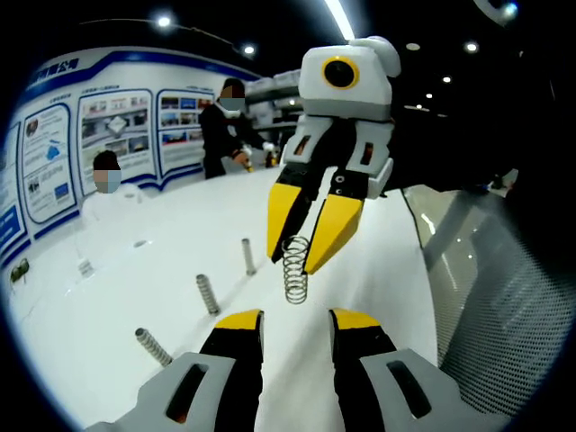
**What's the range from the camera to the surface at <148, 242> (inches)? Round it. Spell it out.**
Fifteen inches

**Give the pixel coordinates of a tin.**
Not in frame

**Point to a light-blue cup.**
Light-blue cup not visible

